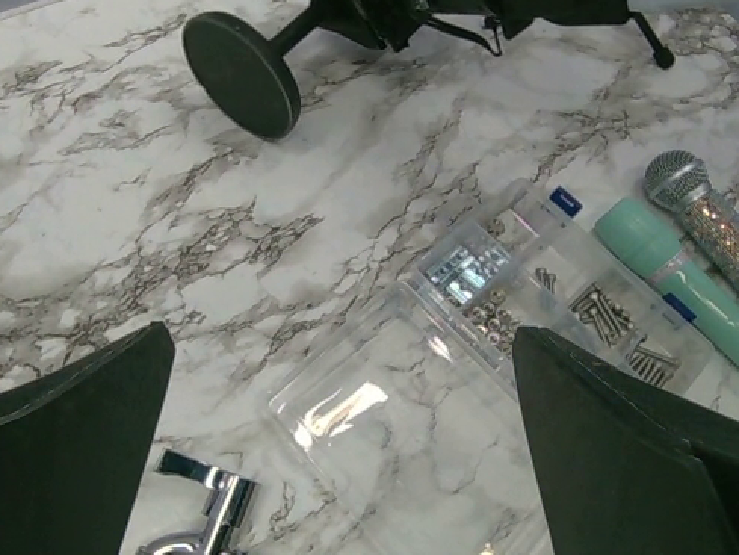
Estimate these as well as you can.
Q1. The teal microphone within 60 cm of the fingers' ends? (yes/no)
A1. yes

